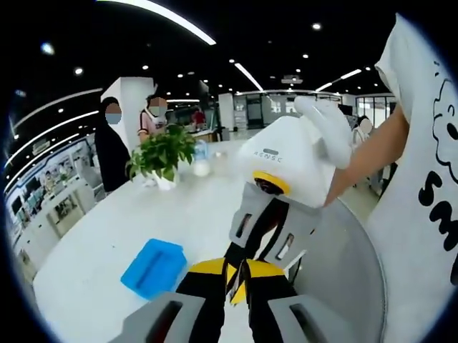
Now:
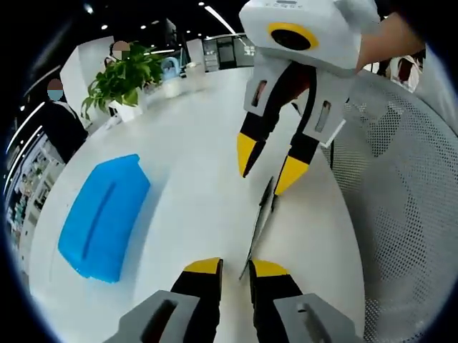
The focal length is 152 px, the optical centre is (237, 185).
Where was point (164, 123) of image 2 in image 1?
[194, 210]
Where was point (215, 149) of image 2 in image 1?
[225, 247]
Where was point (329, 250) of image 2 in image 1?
hidden
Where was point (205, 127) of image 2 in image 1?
[222, 226]
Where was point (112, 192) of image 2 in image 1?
[159, 257]
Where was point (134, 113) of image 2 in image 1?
[169, 185]
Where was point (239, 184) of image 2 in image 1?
hidden
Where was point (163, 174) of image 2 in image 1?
[194, 256]
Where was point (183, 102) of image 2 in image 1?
[209, 188]
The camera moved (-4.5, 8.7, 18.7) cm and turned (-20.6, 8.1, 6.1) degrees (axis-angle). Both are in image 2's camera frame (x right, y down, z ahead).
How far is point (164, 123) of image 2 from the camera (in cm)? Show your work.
In image 1: (194, 210)
Lens distortion: too large to triangulate
Estimated depth ≈ 35.1 cm
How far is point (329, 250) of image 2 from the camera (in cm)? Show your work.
In image 1: hidden, so can't triangulate
Estimated depth ≈ 11.7 cm
